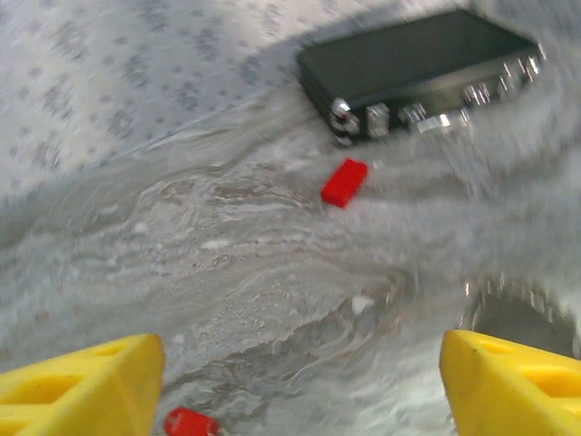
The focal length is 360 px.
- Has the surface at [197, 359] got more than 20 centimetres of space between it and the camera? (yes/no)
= Yes.
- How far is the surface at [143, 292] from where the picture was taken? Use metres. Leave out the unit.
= 0.386
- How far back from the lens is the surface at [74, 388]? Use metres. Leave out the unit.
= 0.065
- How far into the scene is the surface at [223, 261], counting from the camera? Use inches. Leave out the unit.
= 15.7
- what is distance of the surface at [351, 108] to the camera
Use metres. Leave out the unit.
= 0.445
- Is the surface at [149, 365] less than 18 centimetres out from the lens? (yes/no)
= Yes.
